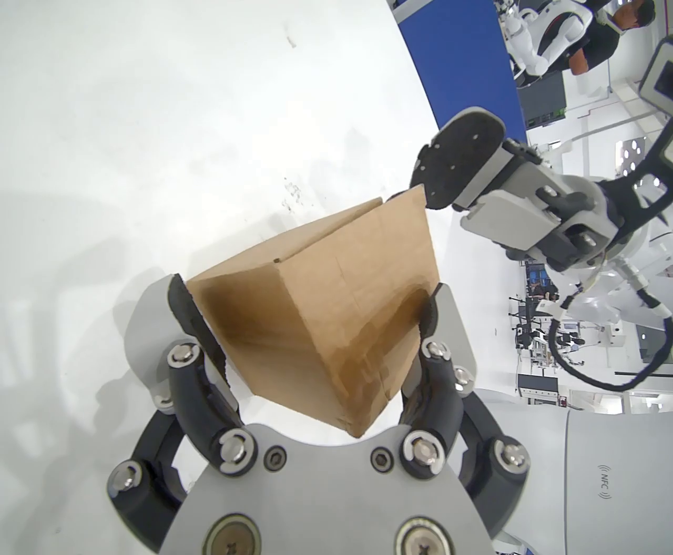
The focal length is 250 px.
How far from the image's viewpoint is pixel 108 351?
0.10 m

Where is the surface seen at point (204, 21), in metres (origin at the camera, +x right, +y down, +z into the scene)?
(-0.077, -0.163, 0.143)

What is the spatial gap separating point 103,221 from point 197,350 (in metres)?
0.08

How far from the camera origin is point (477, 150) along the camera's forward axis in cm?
13.7

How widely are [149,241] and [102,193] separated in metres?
0.03

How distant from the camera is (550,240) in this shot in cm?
12.6

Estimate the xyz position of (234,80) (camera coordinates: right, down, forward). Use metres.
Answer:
(-0.061, -0.134, 0.158)

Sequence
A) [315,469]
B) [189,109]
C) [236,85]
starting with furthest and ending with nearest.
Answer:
[236,85], [189,109], [315,469]

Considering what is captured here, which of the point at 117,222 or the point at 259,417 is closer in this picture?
the point at 117,222

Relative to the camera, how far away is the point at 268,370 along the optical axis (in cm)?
11.5

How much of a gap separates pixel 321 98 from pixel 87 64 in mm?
174

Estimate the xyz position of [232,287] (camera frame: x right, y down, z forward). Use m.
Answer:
(-0.036, 0.001, 0.096)

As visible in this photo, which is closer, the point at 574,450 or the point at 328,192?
the point at 328,192

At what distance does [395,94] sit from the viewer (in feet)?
1.10

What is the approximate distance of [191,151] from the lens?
0.14 metres

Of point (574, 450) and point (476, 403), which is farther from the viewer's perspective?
point (574, 450)

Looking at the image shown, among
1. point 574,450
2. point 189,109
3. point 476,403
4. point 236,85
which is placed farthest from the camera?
point 574,450

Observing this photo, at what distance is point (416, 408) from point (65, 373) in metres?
0.13

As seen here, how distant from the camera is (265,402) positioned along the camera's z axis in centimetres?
15.8

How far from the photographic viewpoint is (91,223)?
102 mm

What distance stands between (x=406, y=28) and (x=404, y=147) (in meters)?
0.76

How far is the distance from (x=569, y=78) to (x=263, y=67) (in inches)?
269.01

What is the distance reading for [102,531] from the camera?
93 millimetres
